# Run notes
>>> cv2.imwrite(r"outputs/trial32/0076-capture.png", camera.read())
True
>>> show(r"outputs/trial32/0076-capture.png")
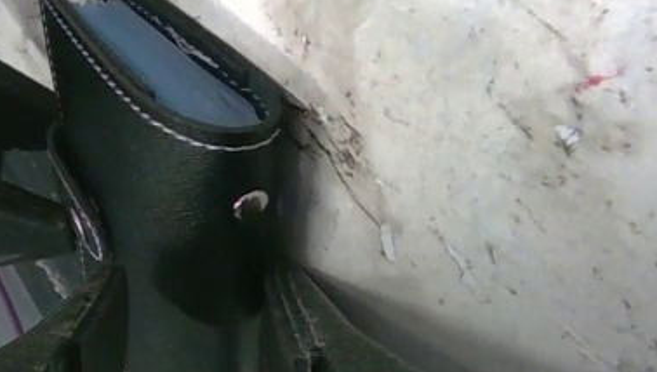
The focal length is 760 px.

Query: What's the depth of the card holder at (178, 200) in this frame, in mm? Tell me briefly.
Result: Around 133 mm.
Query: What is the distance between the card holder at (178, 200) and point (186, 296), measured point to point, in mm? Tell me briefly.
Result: Approximately 24 mm.
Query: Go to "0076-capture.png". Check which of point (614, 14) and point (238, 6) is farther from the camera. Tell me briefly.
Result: Point (238, 6) is the more distant one.
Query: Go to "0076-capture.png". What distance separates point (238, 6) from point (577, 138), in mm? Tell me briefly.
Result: approx 68 mm
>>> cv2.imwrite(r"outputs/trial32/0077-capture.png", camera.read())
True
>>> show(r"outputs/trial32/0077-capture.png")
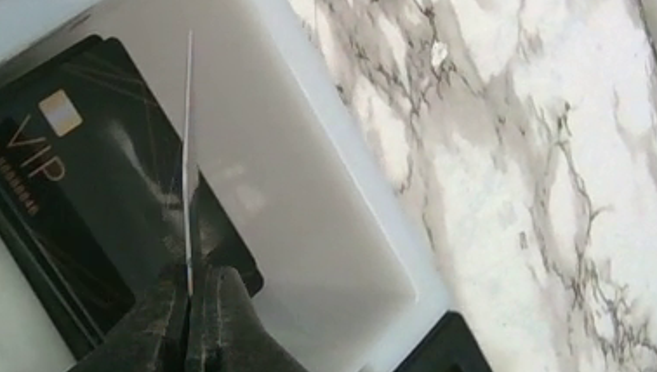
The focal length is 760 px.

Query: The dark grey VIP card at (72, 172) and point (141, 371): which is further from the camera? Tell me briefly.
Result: Looks like the dark grey VIP card at (72, 172).
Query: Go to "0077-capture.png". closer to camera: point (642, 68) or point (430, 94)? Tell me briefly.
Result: Point (430, 94) is nearer.
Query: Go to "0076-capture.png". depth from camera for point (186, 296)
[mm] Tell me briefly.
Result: 147 mm, roughly.
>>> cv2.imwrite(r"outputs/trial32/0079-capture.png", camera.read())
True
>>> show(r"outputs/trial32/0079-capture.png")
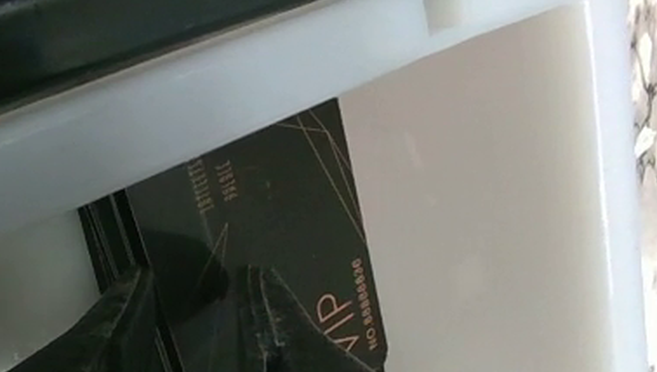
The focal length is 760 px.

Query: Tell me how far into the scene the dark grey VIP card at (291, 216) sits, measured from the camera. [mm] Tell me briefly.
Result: Somewhere near 163 mm.
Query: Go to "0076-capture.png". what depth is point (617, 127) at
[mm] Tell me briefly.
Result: Roughly 84 mm from the viewpoint.
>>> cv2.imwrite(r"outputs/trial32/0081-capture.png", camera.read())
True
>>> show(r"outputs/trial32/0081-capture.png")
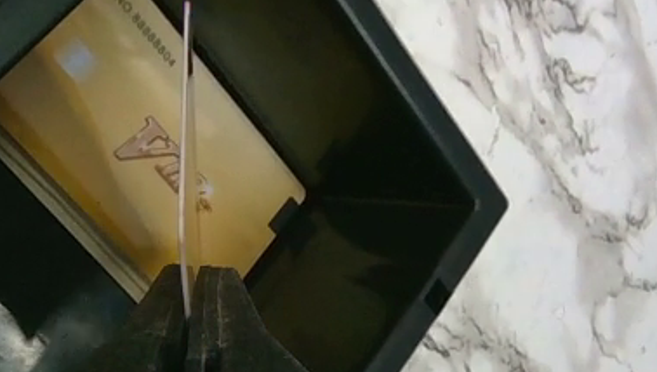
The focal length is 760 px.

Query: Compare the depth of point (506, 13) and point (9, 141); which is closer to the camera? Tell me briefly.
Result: Going with point (9, 141).
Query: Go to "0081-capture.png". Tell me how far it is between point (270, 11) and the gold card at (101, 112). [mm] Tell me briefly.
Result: approx 53 mm
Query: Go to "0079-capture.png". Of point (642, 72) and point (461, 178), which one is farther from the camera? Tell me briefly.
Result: My answer is point (642, 72).
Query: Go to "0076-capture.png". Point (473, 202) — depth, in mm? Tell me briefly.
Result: Approximately 105 mm.
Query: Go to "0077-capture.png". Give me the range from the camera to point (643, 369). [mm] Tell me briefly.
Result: Approximately 390 mm.
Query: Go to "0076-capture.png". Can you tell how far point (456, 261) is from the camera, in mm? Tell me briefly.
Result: The depth is 112 mm.
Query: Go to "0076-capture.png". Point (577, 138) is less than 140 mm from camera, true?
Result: yes
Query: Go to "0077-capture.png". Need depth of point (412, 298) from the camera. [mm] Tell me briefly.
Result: Its depth is about 192 mm.
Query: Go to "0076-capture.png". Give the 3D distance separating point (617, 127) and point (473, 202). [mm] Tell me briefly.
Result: It's about 25 mm.
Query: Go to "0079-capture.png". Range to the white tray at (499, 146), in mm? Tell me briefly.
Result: Approximately 130 mm.
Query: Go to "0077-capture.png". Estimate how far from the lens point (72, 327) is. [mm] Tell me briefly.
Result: Around 208 mm.
